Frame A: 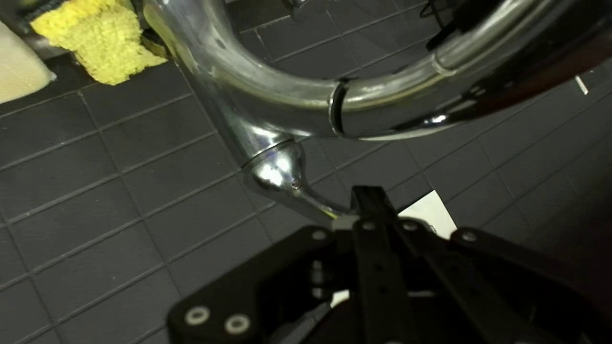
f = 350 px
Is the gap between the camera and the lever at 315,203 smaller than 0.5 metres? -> Yes.
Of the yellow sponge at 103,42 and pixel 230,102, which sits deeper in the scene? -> The yellow sponge at 103,42.
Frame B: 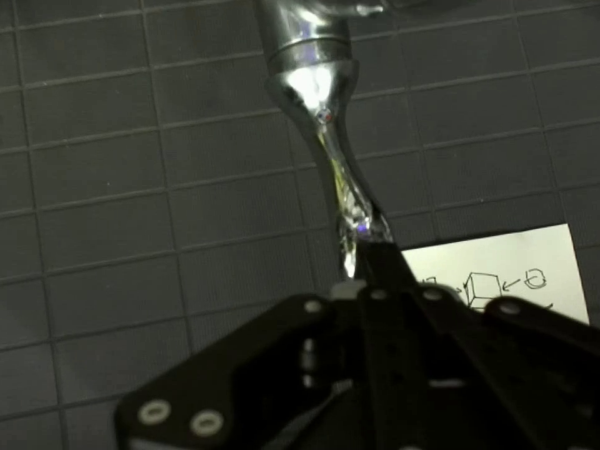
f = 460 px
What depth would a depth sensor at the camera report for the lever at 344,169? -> Roughly 0.21 metres.
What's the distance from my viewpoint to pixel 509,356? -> Roughly 0.09 metres.
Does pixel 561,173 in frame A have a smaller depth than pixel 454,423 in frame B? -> No.
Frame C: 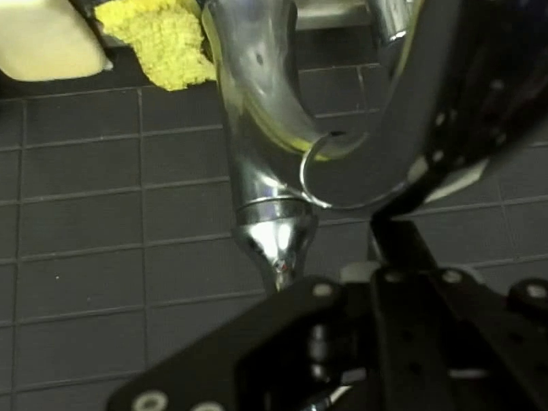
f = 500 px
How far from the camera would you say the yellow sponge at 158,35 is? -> Roughly 0.34 metres.
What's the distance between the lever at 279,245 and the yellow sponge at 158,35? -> Roughly 0.18 metres.
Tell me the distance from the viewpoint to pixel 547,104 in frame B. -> Roughly 0.37 metres.
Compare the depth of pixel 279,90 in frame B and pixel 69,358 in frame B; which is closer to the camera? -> Pixel 279,90 in frame B.
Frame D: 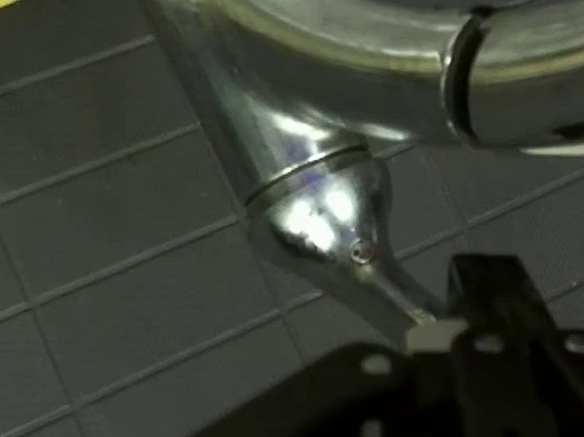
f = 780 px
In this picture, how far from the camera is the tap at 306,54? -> Roughly 0.20 metres.
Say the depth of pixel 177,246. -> Roughly 0.36 metres.
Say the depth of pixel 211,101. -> Roughly 0.24 metres.
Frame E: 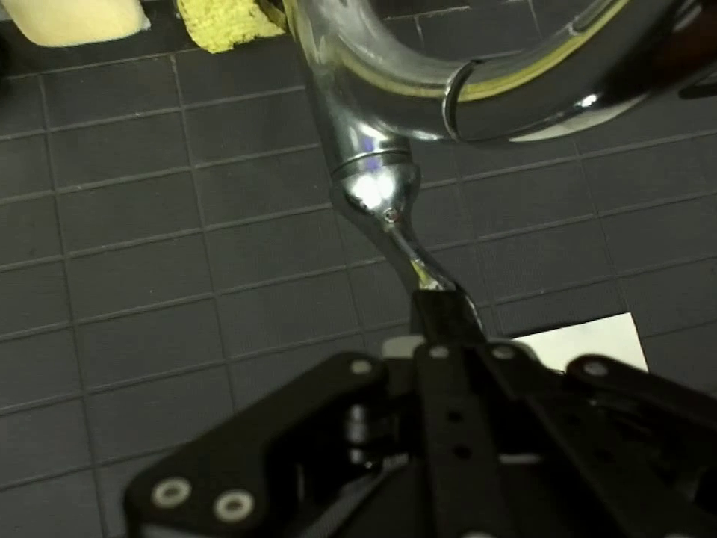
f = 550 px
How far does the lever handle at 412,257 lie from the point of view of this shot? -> Roughly 0.27 metres.
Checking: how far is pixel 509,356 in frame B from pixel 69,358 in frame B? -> Roughly 0.32 metres.
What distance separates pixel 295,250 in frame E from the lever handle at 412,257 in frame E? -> Roughly 0.15 metres.
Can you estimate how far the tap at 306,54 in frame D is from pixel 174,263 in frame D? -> Roughly 0.18 metres.
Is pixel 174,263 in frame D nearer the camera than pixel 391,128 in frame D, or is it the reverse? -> Pixel 391,128 in frame D.
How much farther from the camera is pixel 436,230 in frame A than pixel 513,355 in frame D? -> 0.29 metres.
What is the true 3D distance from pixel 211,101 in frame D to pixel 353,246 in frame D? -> Roughly 0.06 metres.
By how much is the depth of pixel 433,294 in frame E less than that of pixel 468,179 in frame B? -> 0.19 metres.
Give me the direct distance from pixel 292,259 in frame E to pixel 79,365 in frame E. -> Roughly 0.16 metres.
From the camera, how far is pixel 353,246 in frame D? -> Roughly 0.23 metres.
